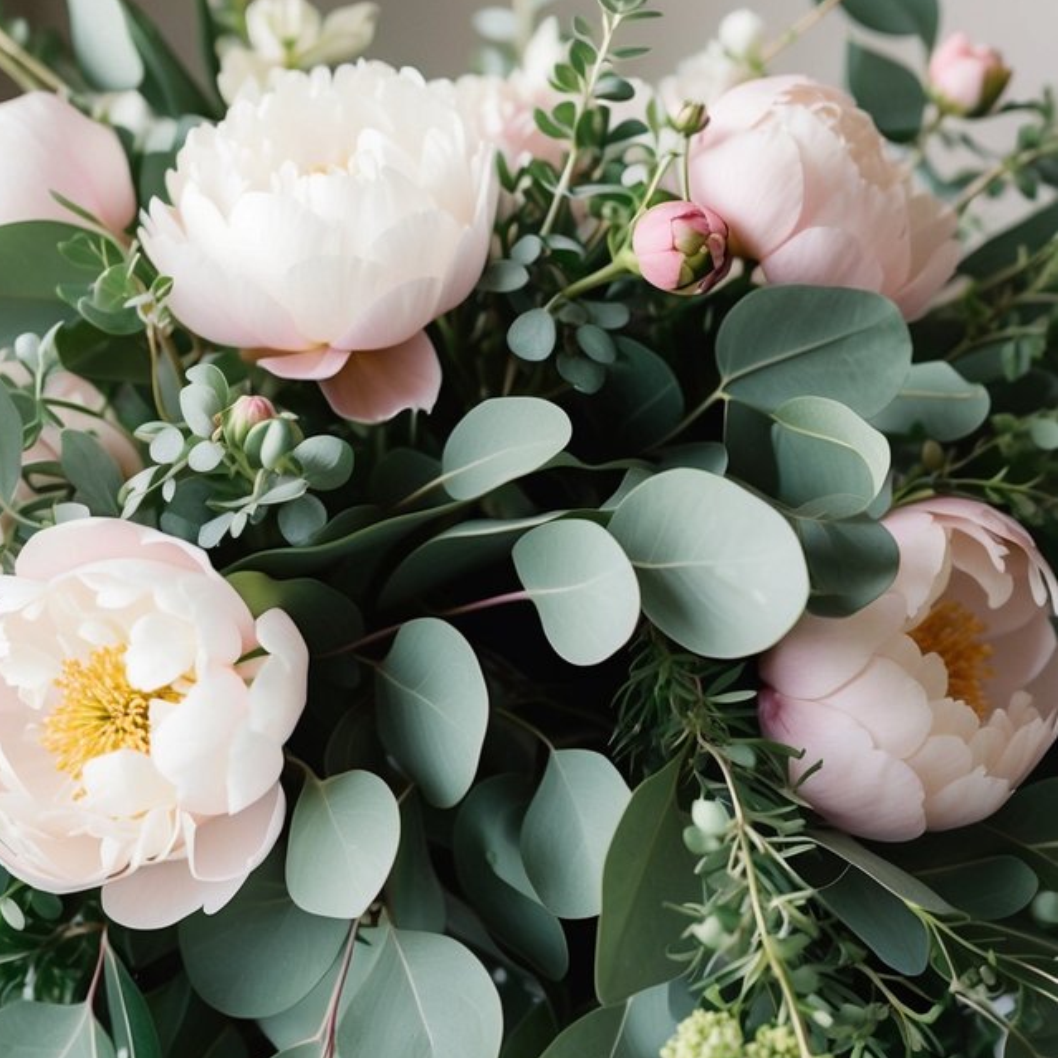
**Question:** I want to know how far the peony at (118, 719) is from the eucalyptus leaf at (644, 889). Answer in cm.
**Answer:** about 16.4 centimetres

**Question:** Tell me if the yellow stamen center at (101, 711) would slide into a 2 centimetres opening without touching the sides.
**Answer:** no

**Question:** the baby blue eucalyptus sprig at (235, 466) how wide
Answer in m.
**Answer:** about 0.048 metres

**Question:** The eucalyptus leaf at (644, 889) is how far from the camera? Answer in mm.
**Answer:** about 691 millimetres

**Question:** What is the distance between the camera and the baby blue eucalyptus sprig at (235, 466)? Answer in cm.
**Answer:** about 72.7 centimetres

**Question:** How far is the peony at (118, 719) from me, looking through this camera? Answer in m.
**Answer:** about 0.719 metres

